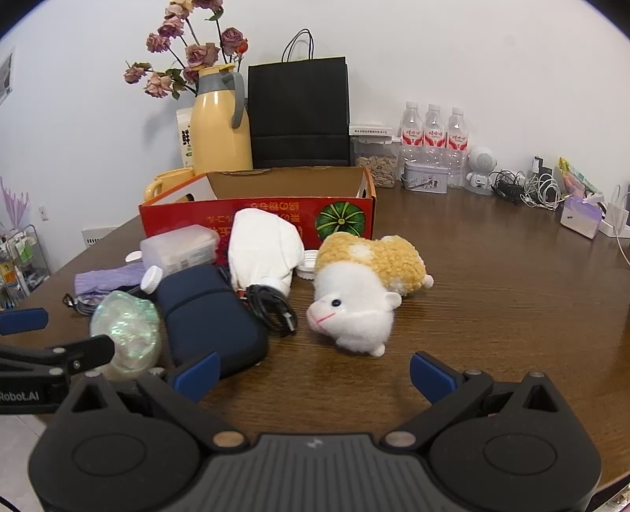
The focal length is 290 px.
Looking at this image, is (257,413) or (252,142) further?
(252,142)

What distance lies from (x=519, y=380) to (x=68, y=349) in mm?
302

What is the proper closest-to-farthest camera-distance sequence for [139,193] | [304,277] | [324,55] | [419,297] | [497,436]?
[497,436] < [419,297] < [304,277] < [324,55] < [139,193]

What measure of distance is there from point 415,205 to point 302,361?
0.450m

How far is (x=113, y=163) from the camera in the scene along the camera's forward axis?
869mm

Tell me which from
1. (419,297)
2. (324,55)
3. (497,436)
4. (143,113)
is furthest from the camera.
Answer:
(143,113)

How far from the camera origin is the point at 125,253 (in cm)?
40.2

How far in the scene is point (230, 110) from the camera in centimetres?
52.6

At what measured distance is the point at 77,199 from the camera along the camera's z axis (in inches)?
38.48

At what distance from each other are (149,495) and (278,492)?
0.023 m

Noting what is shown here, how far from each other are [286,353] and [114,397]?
160 mm

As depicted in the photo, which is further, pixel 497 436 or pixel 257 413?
pixel 257 413

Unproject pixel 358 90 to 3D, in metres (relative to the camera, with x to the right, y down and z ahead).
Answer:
(0.113, -0.522, 0.662)

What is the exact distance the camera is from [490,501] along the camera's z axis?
0.033m

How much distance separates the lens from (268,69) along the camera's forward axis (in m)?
0.581

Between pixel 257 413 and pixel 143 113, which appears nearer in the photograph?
pixel 257 413

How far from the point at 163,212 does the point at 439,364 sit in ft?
1.252

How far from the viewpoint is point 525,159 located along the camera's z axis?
651 mm

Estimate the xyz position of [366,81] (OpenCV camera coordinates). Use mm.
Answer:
(136, -545, 644)

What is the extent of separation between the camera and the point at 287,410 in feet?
0.574

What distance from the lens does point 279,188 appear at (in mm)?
553

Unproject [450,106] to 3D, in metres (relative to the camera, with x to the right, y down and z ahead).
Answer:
(0.368, -0.486, 0.632)

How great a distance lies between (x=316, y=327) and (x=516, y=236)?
434 mm
